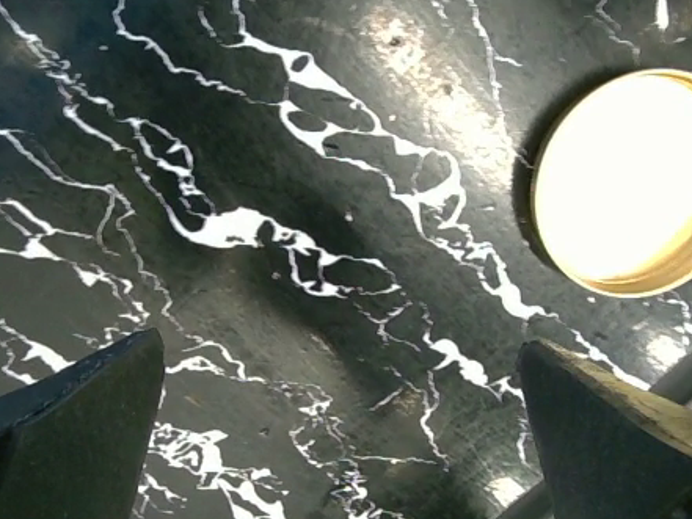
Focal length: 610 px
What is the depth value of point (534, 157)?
Around 9 inches

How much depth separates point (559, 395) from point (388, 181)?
Around 4 inches

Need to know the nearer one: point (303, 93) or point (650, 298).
Point (303, 93)

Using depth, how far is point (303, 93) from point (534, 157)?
Around 4 inches

